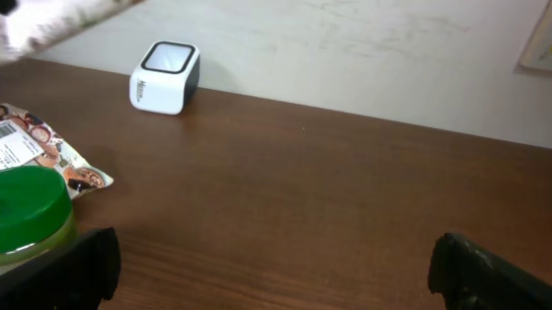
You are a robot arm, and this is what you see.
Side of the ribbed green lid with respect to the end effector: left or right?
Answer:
Left.
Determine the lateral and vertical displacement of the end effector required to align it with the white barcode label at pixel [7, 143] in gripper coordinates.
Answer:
Left: 281 millimetres, down: 81 millimetres.
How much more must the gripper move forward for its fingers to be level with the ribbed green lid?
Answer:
104 millimetres.
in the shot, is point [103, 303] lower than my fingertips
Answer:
Yes.
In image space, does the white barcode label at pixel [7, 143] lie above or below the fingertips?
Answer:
Above.
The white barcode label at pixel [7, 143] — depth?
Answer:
337 millimetres.
